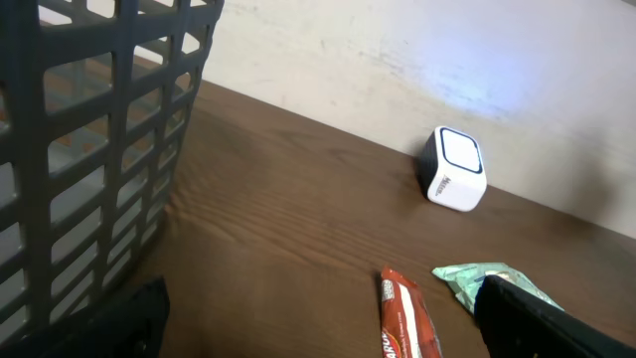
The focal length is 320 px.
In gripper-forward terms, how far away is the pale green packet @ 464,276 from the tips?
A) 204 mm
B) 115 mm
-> A
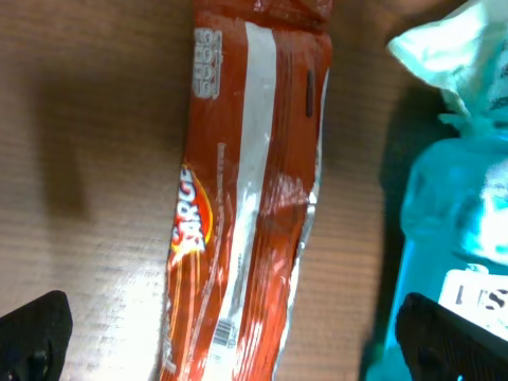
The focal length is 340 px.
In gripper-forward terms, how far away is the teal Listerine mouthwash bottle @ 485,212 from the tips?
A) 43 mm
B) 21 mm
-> B
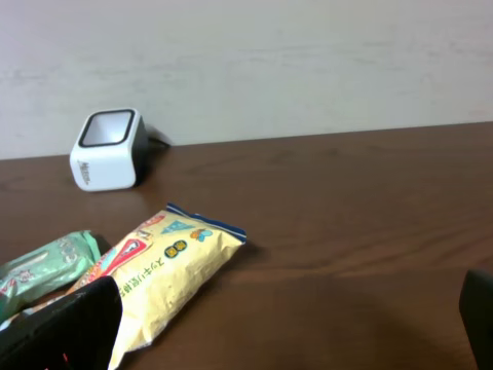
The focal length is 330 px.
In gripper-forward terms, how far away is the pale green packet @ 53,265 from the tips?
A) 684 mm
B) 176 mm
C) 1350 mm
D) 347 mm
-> B
